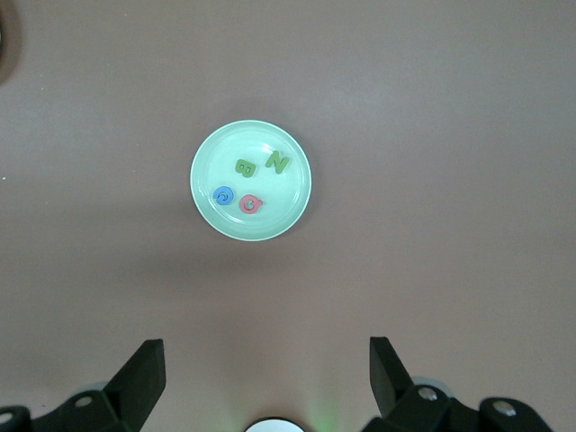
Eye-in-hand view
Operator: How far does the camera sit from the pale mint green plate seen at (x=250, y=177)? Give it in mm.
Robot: I'd say 589 millimetres.
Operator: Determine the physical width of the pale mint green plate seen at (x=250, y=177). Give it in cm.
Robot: Approximately 19.7 centimetres.
